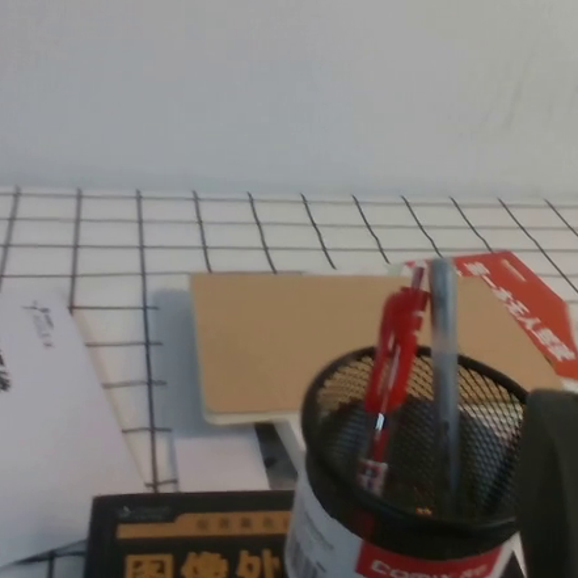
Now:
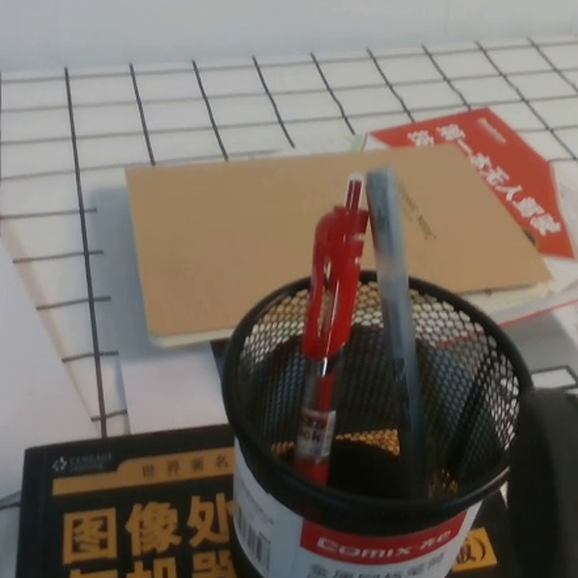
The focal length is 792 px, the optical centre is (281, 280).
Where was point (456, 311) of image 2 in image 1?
[496, 384]
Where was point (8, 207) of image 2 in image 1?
[81, 299]
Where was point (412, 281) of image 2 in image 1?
[460, 357]
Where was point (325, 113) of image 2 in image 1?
[364, 245]
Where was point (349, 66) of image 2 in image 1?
[386, 208]
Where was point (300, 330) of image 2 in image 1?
[362, 393]
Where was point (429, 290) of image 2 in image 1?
[473, 366]
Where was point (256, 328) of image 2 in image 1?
[328, 382]
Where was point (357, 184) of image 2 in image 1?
[420, 269]
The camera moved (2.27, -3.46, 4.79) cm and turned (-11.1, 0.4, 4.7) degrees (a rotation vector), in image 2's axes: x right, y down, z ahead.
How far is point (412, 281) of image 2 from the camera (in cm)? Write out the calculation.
Same point in image 1: (460, 357)
Lens distortion: small
Without the rotation = (460, 357) rotated by (11.1, -0.4, -4.7) degrees = (454, 189)
Shift in y = 189 - 281 = -92 px
Pixels from centre = 189 - 280 = -91 px
Depth = (focal length * move down - pixels from centre * move ahead) / shift = (792 * (-3.46) - (-91) * 4.79) / (-92) = (-2740.32 - (-435.89)) / (-92) = -2304.43 / (-92) = 25.0 cm
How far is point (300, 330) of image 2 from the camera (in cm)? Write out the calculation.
Same point in image 1: (362, 393)
Lens distortion: small
Without the rotation = (362, 393) rotated by (11.1, -0.4, -4.7) degrees = (358, 232)
Shift in y = 232 - 330 = -98 px
Pixels from centre = 232 - 280 = -48 px
Depth = (focal length * move down - pixels from centre * move ahead) / shift = (792 * (-3.46) - (-48) * 4.79) / (-98) = (-2740.32 - (-229.92)) / (-98) = -2510.4 / (-98) = 25.6 cm
